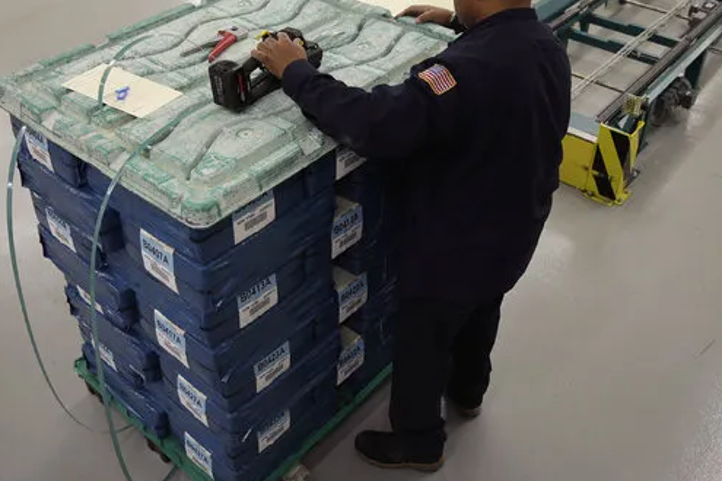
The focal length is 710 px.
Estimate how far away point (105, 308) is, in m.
2.448
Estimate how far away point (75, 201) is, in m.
2.221
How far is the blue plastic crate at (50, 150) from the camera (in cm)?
214.1
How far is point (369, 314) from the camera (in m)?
2.699
